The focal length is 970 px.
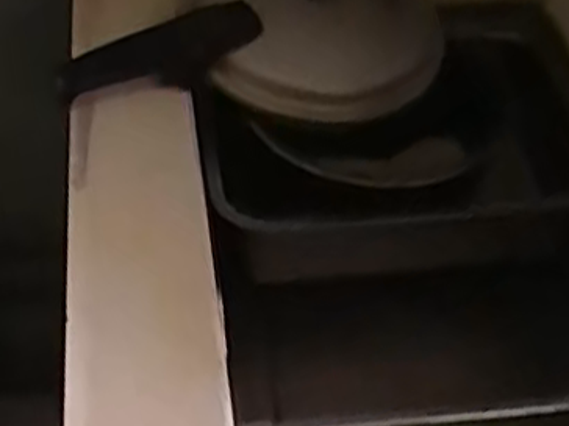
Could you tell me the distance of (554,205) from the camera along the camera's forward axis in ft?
2.86

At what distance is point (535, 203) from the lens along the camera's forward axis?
87.5cm

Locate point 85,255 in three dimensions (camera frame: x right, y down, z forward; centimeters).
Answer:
(-14.6, 3.1, 70.7)

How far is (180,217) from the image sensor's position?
74.1cm

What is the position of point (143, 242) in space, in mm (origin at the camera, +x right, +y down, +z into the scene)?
(-105, 22, 721)

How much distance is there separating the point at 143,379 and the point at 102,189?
0.581 feet

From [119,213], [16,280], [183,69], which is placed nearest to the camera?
[119,213]

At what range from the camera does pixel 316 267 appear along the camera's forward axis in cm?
88.4

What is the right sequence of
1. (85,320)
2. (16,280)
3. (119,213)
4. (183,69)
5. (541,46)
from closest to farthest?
1. (85,320)
2. (119,213)
3. (183,69)
4. (541,46)
5. (16,280)

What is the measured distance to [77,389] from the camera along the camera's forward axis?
62.0 centimetres

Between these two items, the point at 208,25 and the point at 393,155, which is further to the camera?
the point at 393,155

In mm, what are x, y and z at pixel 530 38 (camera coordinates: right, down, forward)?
(249, -177, 990)

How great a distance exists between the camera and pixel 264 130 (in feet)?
3.02

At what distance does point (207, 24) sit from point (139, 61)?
73 mm

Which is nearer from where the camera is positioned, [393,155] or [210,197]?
[210,197]

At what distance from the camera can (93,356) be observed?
0.64 metres

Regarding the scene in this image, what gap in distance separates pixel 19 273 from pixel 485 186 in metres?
0.91

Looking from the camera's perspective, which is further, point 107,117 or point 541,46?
point 541,46

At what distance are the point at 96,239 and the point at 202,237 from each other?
0.08 m

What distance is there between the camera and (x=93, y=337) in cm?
65.6

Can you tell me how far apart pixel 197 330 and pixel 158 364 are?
3.6cm

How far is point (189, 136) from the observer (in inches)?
31.62

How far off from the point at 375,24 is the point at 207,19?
156mm
